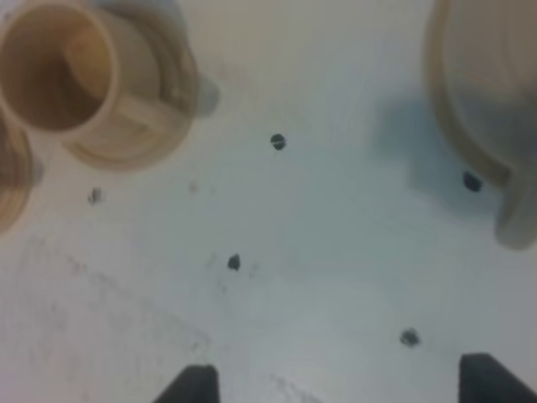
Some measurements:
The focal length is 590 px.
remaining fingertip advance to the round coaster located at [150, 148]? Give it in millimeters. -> 153 millimeters forward.
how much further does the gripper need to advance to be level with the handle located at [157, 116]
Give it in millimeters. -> That'd be 140 millimeters.
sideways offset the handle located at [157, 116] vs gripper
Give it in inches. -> Roughly 2.4 inches left.
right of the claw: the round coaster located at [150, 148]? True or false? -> false
